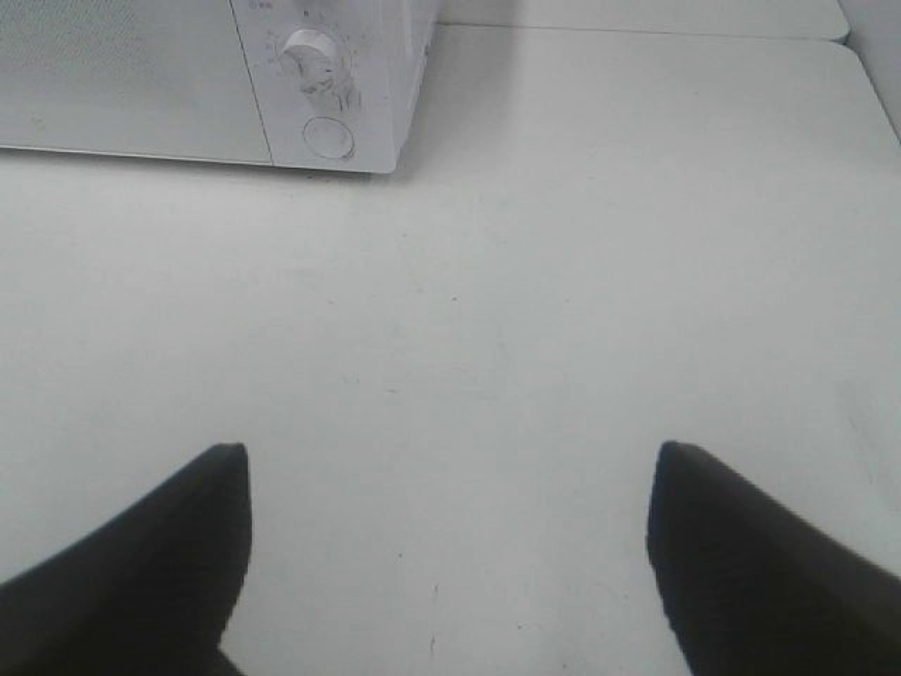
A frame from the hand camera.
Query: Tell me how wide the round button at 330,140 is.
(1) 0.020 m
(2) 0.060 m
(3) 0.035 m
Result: (3) 0.035 m
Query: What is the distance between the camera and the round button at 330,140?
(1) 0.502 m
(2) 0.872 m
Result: (1) 0.502 m
